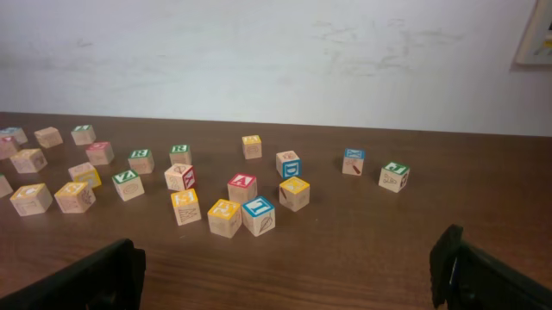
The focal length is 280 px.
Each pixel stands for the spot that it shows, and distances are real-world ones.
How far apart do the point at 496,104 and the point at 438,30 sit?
0.649 feet

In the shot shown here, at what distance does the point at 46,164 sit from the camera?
0.50m

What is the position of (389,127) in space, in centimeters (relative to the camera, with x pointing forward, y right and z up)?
(61.4, 25.5, 5.8)

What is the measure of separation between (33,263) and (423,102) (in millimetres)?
678

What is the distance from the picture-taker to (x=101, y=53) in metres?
0.63

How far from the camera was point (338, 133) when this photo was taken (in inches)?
23.53

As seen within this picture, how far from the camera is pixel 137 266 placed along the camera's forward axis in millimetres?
90

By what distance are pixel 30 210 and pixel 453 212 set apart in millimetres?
573

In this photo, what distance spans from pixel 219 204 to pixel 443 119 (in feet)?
1.67

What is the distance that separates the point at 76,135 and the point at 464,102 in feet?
2.59

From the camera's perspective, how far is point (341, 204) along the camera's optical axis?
390 mm

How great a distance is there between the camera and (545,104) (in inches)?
21.40

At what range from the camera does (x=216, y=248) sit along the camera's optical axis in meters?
0.32

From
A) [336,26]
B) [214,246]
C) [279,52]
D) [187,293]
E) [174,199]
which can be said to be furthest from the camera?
[279,52]

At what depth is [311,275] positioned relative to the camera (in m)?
0.29

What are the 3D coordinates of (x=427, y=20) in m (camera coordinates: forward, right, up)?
(0.506, 0.281, 0.245)

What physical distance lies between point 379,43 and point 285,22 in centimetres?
18.6

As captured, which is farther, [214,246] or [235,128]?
[235,128]

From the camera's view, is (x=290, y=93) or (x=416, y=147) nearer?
(x=416, y=147)

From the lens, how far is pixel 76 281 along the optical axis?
64 millimetres

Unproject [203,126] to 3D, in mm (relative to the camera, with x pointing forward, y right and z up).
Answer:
(642, -160, 64)

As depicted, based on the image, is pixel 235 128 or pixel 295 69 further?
pixel 235 128

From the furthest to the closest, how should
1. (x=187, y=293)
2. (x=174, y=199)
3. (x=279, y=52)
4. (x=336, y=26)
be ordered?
(x=279, y=52) → (x=336, y=26) → (x=174, y=199) → (x=187, y=293)
